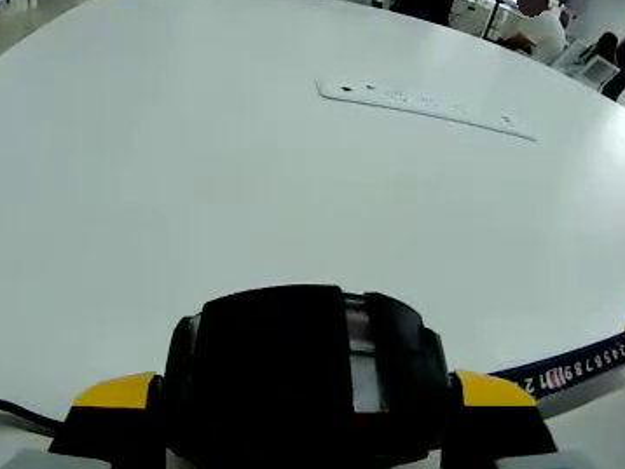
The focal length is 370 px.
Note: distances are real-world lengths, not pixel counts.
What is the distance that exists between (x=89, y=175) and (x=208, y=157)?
8.6 centimetres

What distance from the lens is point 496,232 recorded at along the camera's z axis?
10.22 inches

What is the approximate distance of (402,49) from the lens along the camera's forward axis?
0.563m

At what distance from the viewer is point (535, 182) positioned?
33.6cm

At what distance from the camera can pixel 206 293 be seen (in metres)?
0.178

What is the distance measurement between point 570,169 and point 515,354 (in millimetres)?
334

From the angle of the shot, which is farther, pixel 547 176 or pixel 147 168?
pixel 547 176

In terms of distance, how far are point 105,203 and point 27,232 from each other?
55mm

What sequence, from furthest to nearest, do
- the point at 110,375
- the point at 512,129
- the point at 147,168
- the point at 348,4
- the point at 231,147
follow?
the point at 348,4
the point at 512,129
the point at 231,147
the point at 147,168
the point at 110,375

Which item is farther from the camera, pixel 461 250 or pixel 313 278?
pixel 461 250

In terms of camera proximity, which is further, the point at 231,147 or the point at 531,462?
the point at 231,147

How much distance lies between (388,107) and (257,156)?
0.591ft

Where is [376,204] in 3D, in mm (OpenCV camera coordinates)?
(44, -20, 252)

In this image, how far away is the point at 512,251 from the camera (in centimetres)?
24.7

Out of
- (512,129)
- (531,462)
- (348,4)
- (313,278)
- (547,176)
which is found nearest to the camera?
(531,462)

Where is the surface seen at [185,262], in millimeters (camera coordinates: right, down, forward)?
(-67, 15, 187)

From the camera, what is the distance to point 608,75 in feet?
8.260

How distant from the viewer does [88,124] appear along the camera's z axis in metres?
0.252

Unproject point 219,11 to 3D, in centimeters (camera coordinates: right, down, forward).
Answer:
(-16.4, -38.5, 54.4)

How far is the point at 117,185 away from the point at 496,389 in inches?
9.04

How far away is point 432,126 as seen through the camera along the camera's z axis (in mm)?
364

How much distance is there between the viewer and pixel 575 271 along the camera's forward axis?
0.813ft

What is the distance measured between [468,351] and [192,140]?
234mm
